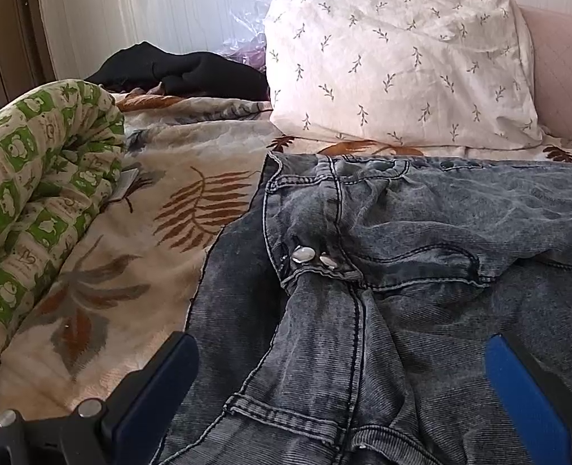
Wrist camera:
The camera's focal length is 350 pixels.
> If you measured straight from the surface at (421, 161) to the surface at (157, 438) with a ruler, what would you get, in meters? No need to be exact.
~0.36 m
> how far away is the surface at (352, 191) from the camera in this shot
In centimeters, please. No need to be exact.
It's 30 cm away.
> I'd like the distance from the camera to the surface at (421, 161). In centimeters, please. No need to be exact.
Looks like 35 cm.
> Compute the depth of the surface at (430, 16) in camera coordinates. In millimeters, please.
Looks like 381 mm.
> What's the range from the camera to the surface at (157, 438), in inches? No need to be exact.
Its depth is about 3 in.
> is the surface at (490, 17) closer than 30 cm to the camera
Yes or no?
no
